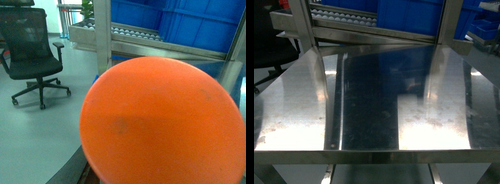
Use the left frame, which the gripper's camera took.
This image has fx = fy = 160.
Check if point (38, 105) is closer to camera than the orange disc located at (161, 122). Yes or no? No
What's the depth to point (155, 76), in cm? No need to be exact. About 7 cm
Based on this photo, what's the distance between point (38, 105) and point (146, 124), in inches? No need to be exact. About 76 in
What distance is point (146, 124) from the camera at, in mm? About 62 mm
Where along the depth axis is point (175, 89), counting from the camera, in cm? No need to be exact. About 7 cm
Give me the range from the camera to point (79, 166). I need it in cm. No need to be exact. About 7 cm
